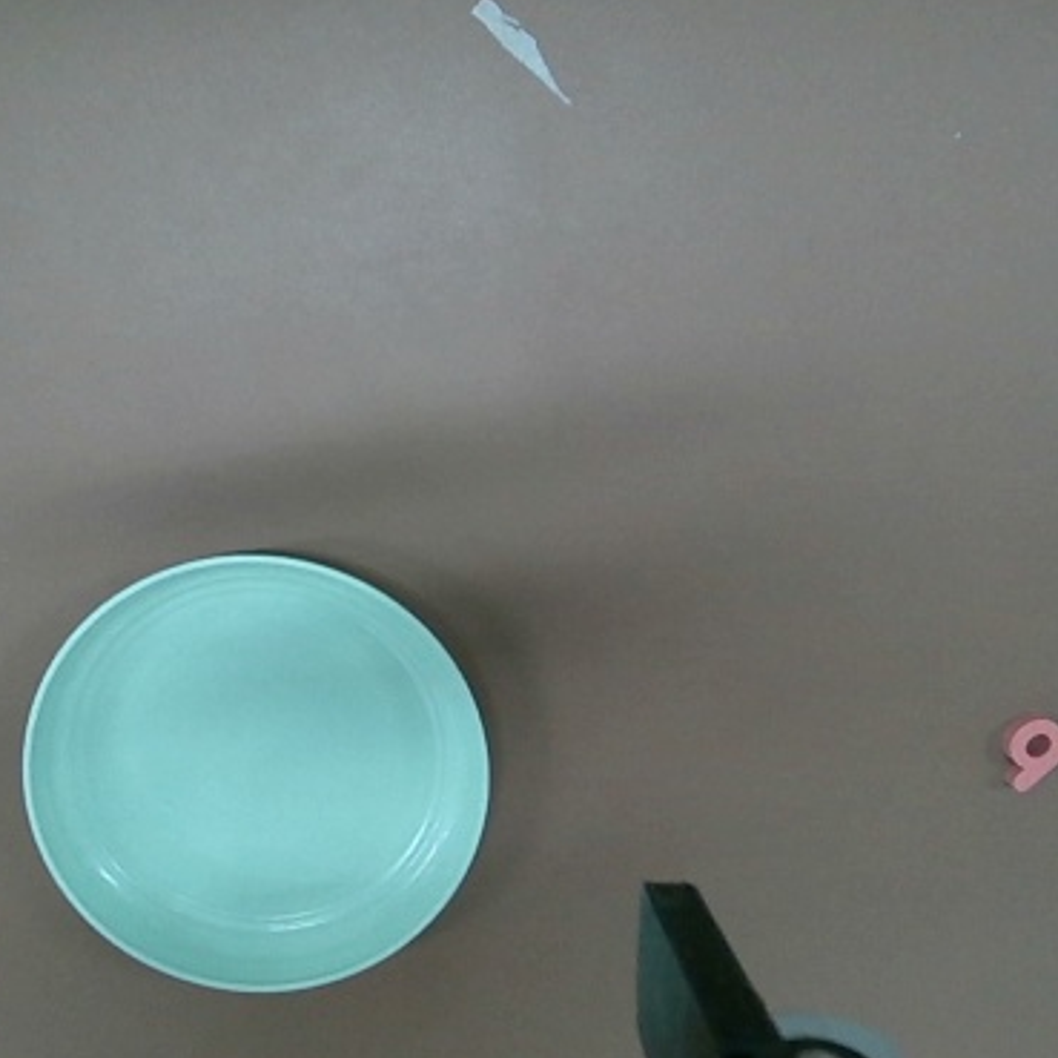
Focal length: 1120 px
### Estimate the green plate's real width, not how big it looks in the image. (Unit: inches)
7.8 inches

